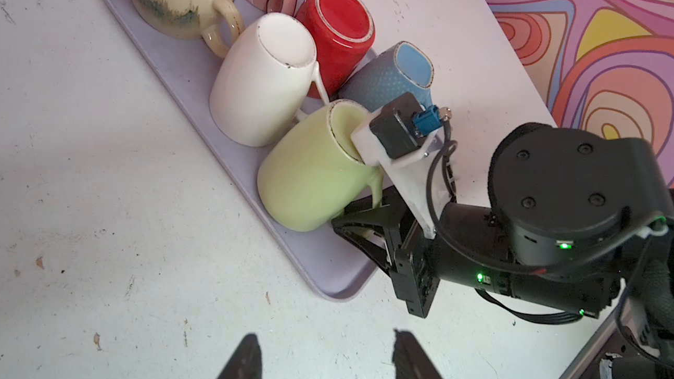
The off-center distance of the tray at [313, 266] from the gripper centerline is 1 centimetre left.
In the gripper's forward direction, the gap from the tips to the tray at [313, 266] measures 19 centimetres.
